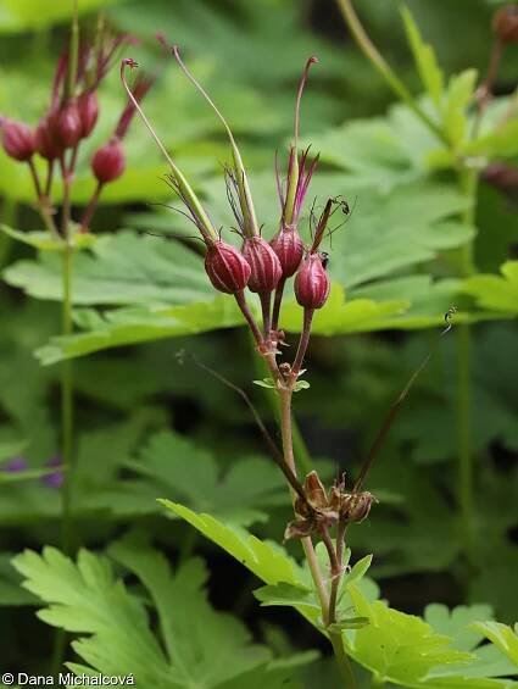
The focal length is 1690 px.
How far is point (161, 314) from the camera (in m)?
0.321
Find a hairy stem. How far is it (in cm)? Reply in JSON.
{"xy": [463, 381], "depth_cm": 38.4}
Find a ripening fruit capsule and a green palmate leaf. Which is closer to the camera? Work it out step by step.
Ripening fruit capsule: pixel (312, 282), depth ≈ 26.0 cm
Green palmate leaf: pixel (129, 627), depth ≈ 30.2 cm
Comparison: 26.0 < 30.2
Closer: ripening fruit capsule
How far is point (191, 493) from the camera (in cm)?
35.0
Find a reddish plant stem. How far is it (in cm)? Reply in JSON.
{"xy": [291, 466], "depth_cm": 25.9}
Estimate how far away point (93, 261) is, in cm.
36.4
